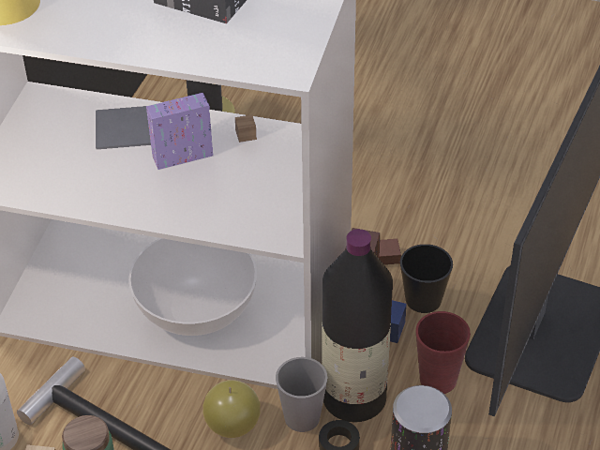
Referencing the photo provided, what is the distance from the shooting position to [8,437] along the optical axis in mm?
1742

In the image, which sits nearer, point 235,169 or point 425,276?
point 235,169

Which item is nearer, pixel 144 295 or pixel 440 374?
pixel 440 374

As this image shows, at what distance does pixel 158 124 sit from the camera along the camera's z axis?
1684mm

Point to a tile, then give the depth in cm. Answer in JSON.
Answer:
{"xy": [122, 127], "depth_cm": 179.2}

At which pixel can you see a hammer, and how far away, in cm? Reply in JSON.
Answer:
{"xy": [81, 407], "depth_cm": 177.5}

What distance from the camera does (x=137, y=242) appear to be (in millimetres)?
2013

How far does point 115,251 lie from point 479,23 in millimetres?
832

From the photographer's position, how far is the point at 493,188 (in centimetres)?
209.8

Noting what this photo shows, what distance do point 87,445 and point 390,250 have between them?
1.938ft

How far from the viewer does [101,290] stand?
1.945 metres

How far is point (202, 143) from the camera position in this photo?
1.734m

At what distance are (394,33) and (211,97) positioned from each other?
42.3 cm

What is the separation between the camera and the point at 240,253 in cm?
191.4

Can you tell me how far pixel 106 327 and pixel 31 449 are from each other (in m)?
0.242

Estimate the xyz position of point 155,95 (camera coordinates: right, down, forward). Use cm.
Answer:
(-24.9, -22.3, 227.2)

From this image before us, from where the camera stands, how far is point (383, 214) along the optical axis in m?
2.061

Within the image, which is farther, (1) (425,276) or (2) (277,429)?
(1) (425,276)

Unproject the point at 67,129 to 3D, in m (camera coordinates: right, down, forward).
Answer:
(-0.315, -0.129, 1.797)
